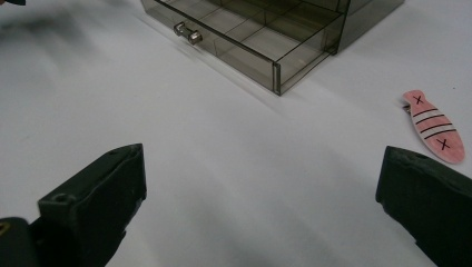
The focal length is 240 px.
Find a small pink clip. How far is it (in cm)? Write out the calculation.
Pixel: (432, 125)
Opposite edges: (409, 91), (457, 162)
Size in the image = √((457 - 409)² + (162 - 91)²) = 86 px
Real size ≈ 5.6 cm
Depth = focal length · real size / size in the image = 240 · 5.6 / 86 = 15.6 cm
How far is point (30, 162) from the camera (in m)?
0.179
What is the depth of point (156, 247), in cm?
13.2
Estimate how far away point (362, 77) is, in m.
0.197
